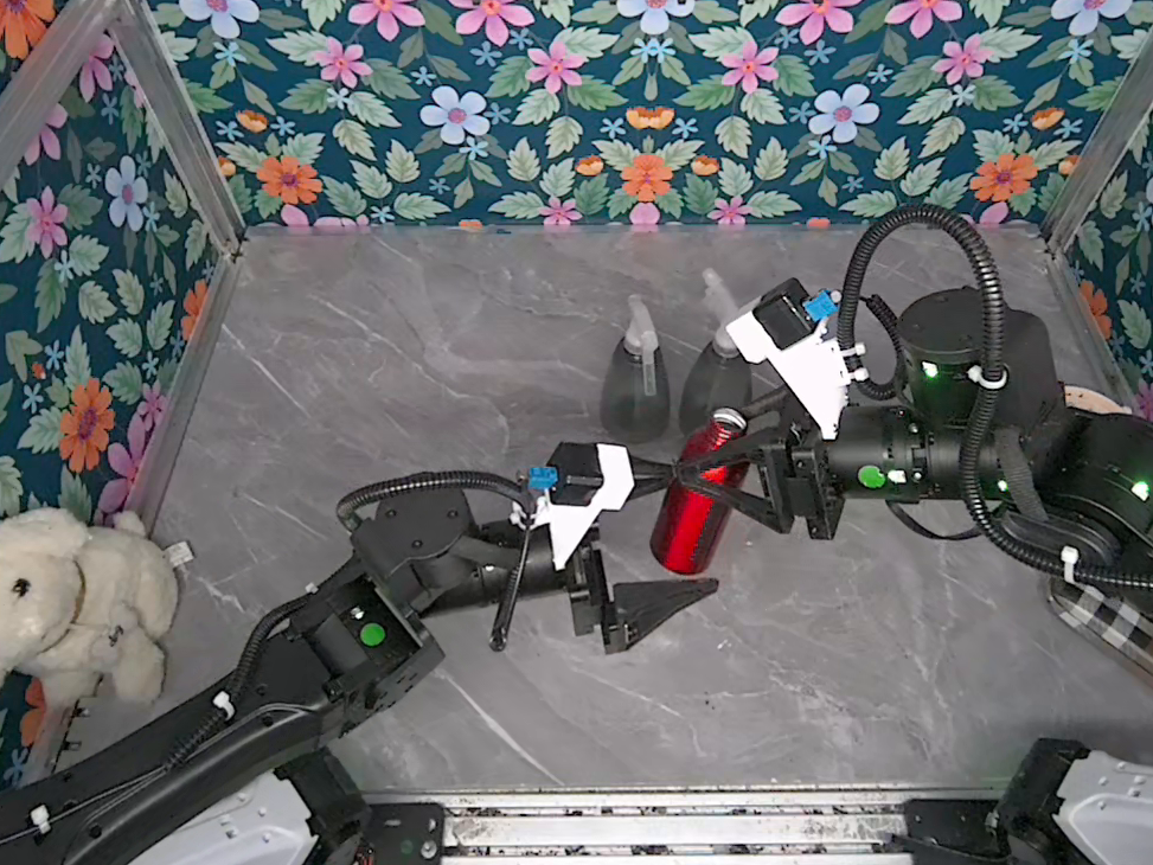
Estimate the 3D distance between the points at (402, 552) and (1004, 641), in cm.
66.1
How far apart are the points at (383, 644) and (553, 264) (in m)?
0.715
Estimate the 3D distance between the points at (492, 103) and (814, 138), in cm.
42.6
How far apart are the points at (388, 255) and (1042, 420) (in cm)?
93.2
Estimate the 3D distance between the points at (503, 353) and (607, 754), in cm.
48.8
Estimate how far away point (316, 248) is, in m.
1.247
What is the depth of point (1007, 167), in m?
1.189
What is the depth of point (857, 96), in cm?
110.5
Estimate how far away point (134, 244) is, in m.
1.048
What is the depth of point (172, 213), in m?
1.140
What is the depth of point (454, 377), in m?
1.078
